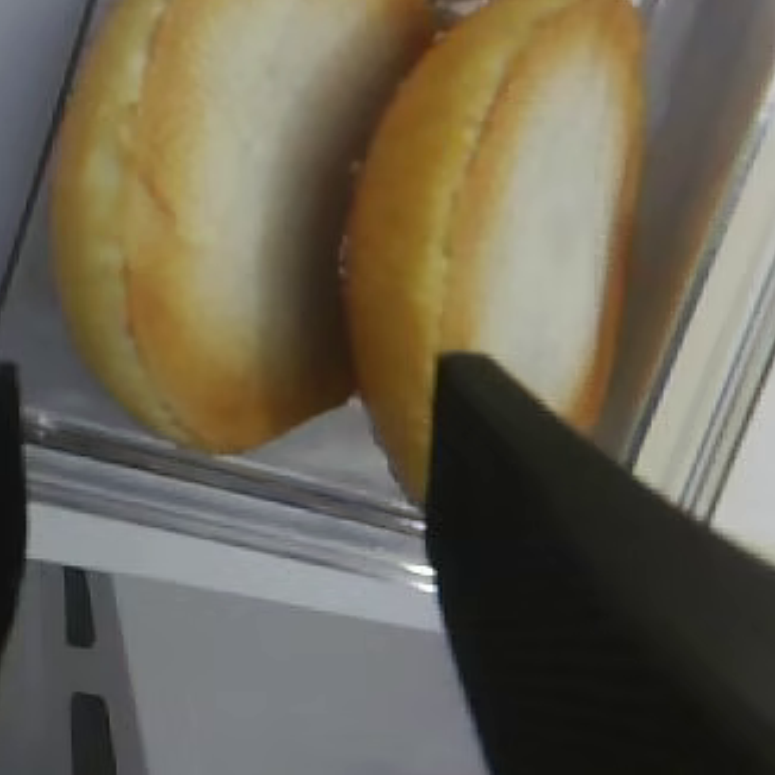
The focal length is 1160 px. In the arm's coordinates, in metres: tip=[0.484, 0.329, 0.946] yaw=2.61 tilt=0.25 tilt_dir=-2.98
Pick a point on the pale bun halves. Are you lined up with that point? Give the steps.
Pale bun halves: pixel (238, 188)
Spot straight below the gripper: (158, 352)
Error right in the picture ~ 0.014 m
Error up in the picture ~ 0.021 m
Picture right, in the arm's axes = (cos(yaw), sin(yaw)) = (cos(2.61), sin(2.61)) = (-0.862, 0.507)
Picture up, in the arm's axes = (-sin(yaw), cos(yaw)) = (-0.507, -0.862)
Move = error right * picture right + error up * picture up = 0.014 * (-0.862, 0.507) + 0.021 * (-0.507, -0.862) = (-0.023, -0.011) m
Goal = tip + move = (0.484, 0.329) + (-0.023, -0.011) = (0.461, 0.318) m
Distance to move = sqrt((-0.023)**2 + (-0.011)**2) = 0.025 m
Lined up (within 0.02 m)? 0.025 >= 0.02, so no
